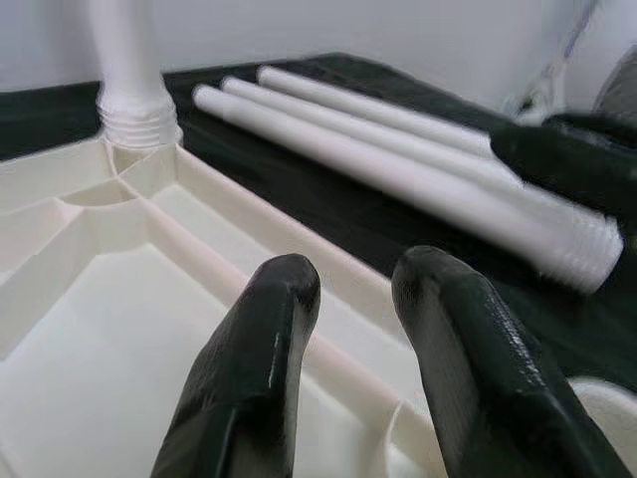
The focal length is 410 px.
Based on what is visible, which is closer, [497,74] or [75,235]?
[75,235]

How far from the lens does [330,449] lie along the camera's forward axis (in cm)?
15.7

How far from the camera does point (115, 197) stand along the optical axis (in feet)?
0.788

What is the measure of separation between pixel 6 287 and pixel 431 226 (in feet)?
0.841

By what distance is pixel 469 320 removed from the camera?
0.064 m

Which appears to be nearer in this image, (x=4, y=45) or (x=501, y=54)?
(x=4, y=45)

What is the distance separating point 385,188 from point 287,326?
0.260 m

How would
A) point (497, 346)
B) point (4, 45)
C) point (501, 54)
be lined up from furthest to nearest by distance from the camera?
point (501, 54), point (4, 45), point (497, 346)

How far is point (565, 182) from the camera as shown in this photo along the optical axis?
18.5 cm

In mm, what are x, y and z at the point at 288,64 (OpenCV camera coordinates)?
(-47, -239, 548)

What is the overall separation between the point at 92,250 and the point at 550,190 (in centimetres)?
23.6

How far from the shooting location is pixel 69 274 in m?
0.201

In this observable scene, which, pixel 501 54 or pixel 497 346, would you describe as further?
pixel 501 54

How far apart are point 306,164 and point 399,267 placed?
0.255 m

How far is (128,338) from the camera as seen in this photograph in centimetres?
18.4

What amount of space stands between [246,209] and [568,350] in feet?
0.681

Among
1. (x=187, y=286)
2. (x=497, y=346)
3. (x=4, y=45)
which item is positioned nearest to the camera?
(x=497, y=346)

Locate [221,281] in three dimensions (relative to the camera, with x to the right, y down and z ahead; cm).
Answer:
(-5.3, 2.2, 21.2)

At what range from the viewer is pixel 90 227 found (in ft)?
0.716

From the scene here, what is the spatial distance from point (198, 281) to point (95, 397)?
0.232 feet

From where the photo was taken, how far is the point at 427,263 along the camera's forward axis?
0.274 ft

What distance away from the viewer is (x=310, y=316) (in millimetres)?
85

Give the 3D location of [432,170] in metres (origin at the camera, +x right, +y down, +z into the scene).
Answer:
(0.084, -0.053, 0.309)
